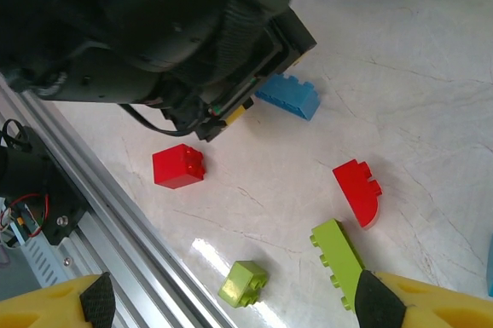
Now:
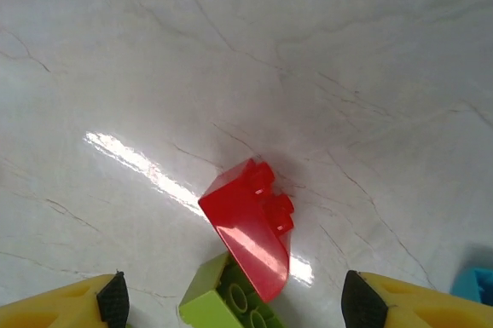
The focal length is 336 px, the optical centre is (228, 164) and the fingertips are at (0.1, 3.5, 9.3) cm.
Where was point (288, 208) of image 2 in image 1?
[378, 188]
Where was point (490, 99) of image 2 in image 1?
out of view
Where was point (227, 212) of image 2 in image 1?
[343, 181]
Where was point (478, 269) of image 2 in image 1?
out of view
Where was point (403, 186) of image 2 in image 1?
[449, 187]
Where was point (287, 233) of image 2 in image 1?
[377, 197]
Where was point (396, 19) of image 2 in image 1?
[438, 105]
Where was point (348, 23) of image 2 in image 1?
[414, 106]
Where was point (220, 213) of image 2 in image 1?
[340, 180]
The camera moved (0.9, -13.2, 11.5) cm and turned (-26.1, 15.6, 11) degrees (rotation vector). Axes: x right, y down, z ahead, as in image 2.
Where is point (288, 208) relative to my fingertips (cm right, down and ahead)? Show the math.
Same point in image 1: (378, 188)
Lens distortion: small
With the camera's turn undone = (378, 188) rotated by (26.1, -15.6, -11) degrees = (272, 11)
Shift in y = 11 - 208 = -197 px
Pixels from centre = 11 - 164 = -153 px
Depth = (focal length · move down - pixels from centre · move ahead) / shift = (336 · (-13.2) - (-153) · 11.5) / (-197) = (-4435.2 - (-1759.5)) / (-197) = -2675.7 / (-197) = 13.6 cm
Right of the camera = (x - centre x) · depth / focal length = (288 - 228) · 13.6 / 336 = 2.4 cm
Down from the camera = (y - centre y) · depth / focal length = (208 - 164) · 13.6 / 336 = 1.8 cm
From the fingertips = (right, down, depth) - fingertips = (2.4, 1.8, 13.6) - (0.1, 3.5, 9.3) = (2.3, -1.7, 4.3) cm
If I closed now, would that point be between the fingertips? no
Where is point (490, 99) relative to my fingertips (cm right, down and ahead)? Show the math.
Same point in image 1: out of view, so can't triangulate
Estimated depth ≈ 12.3 cm
Right of the camera = (x - centre x) · depth / focal length = (490 - 228) · 12.3 / 336 = 9.6 cm
Down from the camera = (y - centre y) · depth / focal length = (99 - 164) · 12.3 / 336 = -2.4 cm
From the fingertips = (right, down, depth) - fingertips = (9.6, -2.4, 12.3) - (0.1, 3.5, 9.3) = (9.5, -5.9, 3.0) cm
If I closed now, would that point be between the fingertips? no
